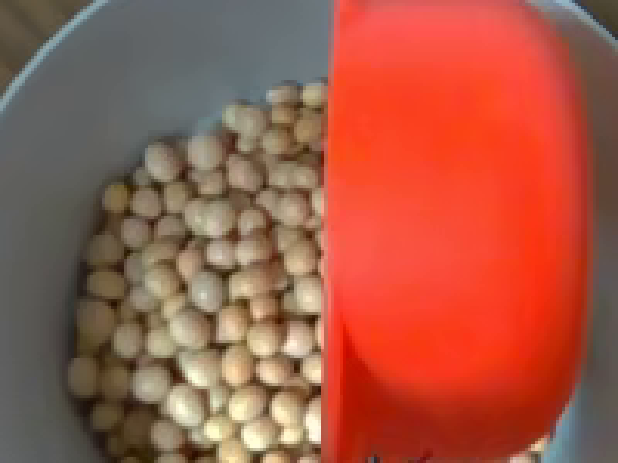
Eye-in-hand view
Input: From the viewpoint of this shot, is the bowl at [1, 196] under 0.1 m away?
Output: no
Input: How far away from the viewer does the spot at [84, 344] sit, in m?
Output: 0.184
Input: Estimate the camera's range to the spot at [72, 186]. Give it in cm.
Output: 18.3
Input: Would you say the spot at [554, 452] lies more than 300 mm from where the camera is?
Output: no
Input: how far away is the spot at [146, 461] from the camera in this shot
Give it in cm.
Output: 18.0
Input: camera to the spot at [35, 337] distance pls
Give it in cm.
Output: 17.5
